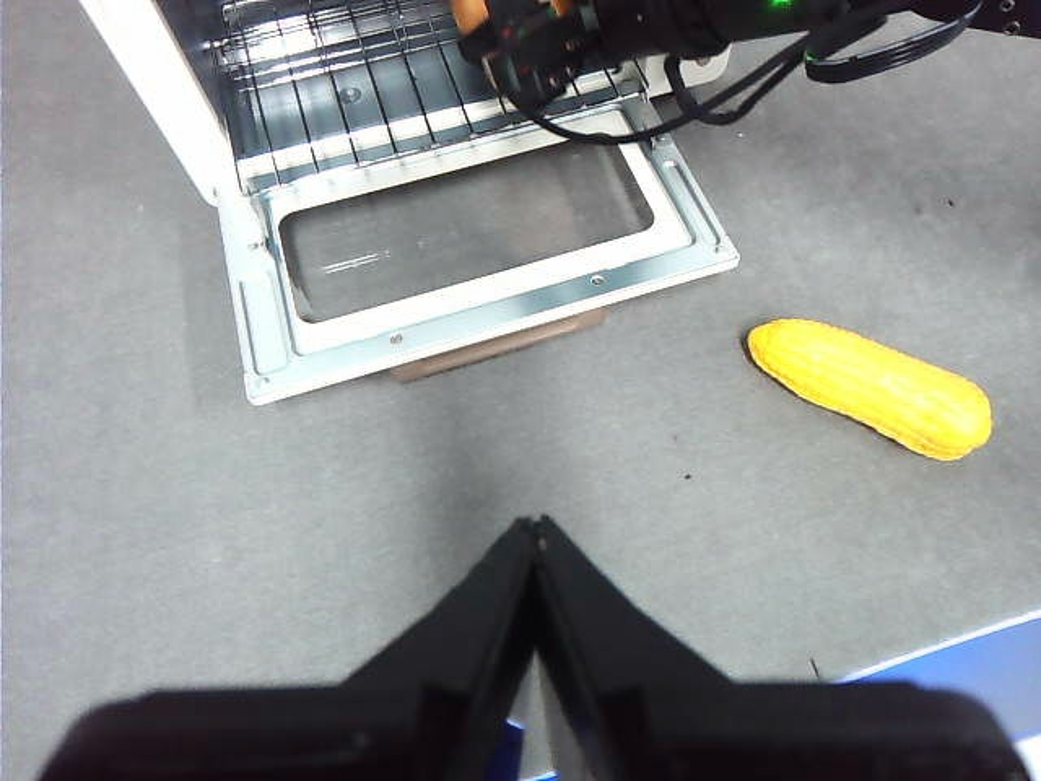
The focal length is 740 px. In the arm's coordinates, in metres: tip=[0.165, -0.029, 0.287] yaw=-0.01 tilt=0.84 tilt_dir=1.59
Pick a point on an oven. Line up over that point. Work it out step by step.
Oven: pixel (163, 82)
Spot straight below the gripper: (555, 714)
Offset right in the image ≈ -0.204 m
Offset up in the image ≈ 0.306 m
Image right, in the arm's axes = (cos(yaw), sin(yaw)) = (cos(-0.01), sin(-0.01)) = (1.000, -0.010)
Image up, in the arm's axes = (-sin(yaw), cos(yaw)) = (0.010, 1.000)
Move = offset right * image right + offset up * image up = -0.204 * (1.000, -0.010) + 0.306 * (0.010, 1.000) = (-0.201, 0.308) m
New position = tip + move = (0.165, -0.029) + (-0.201, 0.308) = (-0.036, 0.279) m
Length of the move = sqrt((-0.201)^2 + 0.308^2) = 0.368 m
Already lined up (within 0.02 m)? 0.368 >= 0.02, so no
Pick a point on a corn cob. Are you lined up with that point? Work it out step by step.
Corn cob: pixel (872, 389)
Spot straight below the gripper: (555, 714)
Offset right in the image ≈ 0.177 m
Offset up in the image ≈ 0.159 m
Image right, in the arm's axes = (cos(yaw), sin(yaw)) = (cos(-0.01), sin(-0.01)) = (1.000, -0.010)
Image up, in the arm's axes = (-sin(yaw), cos(yaw)) = (0.010, 1.000)
Move = offset right * image right + offset up * image up = 0.177 * (1.000, -0.010) + 0.159 * (0.010, 1.000) = (0.179, 0.157) m
New position = tip + move = (0.165, -0.029) + (0.179, 0.157) = (0.344, 0.128) m
Length of the move = sqrt(0.179^2 + 0.157^2) = 0.238 m
Lined up (within 0.02 m)? 0.238 >= 0.02, so no
